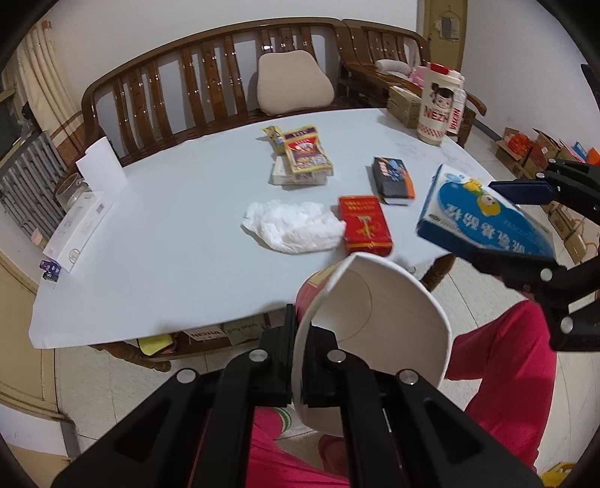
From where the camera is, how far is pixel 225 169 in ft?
1.320

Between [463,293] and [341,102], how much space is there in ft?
4.009

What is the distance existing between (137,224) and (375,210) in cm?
39.3

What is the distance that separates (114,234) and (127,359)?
389 mm

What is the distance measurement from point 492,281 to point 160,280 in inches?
46.82

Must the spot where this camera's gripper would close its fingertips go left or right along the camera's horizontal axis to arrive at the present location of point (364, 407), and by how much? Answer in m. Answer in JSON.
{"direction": "right", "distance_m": 0.020}

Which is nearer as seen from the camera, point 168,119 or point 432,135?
point 432,135

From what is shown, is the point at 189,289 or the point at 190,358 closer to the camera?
the point at 189,289

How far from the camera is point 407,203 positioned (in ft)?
1.027

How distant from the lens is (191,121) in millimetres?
1115

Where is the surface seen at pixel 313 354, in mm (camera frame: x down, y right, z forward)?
(40, 6, 84)

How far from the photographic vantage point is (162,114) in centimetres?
99.3

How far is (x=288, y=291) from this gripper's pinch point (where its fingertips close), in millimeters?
127

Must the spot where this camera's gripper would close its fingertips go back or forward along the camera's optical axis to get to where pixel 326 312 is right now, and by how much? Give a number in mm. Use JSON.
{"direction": "forward", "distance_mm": 37}

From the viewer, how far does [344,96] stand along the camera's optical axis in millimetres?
1226

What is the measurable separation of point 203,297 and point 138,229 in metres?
0.203

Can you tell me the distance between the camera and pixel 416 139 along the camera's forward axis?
443 mm

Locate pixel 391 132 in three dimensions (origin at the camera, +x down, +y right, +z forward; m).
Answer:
(-0.283, 0.222, 0.460)

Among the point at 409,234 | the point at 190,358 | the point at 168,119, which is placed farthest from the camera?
the point at 168,119

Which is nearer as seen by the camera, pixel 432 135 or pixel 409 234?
pixel 409 234

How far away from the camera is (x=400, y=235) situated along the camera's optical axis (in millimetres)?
289

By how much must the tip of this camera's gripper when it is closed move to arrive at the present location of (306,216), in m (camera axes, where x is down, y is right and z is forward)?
(-0.078, 0.011, 0.148)

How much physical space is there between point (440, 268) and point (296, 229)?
487mm

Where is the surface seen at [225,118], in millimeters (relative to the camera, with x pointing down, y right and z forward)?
(-769, -419, 1119)

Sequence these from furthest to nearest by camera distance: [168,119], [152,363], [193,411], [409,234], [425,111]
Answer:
[168,119]
[152,363]
[425,111]
[409,234]
[193,411]

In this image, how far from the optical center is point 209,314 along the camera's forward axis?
24.5cm

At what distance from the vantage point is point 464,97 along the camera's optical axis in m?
0.297
